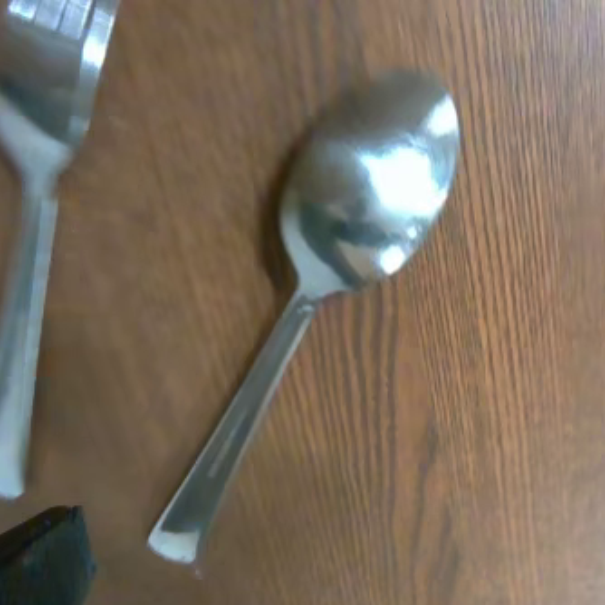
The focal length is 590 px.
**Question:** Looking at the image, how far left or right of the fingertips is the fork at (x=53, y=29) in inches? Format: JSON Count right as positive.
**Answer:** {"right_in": -3.4}

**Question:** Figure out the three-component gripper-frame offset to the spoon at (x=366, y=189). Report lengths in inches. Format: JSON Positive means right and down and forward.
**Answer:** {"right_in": 0.0, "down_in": -1.5, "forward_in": 3.6}

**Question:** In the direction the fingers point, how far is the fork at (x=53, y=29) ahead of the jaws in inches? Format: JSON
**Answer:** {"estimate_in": 4.2}

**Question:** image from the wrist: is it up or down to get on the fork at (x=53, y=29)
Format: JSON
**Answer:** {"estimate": "up"}

